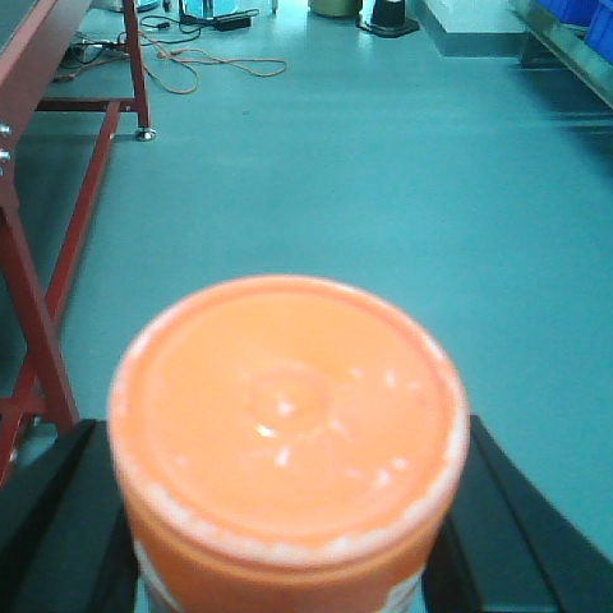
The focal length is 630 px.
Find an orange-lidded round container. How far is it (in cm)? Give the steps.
Location: (290, 422)
Endpoints: (110, 444), (468, 444)
Size in the image = 468 - 110 = 358 px
True size ≈ 4.9 cm
Depth = focal length * true size / size in the image = 630 * 4.9 / 358 = 8.6 cm
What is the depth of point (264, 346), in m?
0.098
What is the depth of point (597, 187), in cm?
210.6
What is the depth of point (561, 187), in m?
2.100
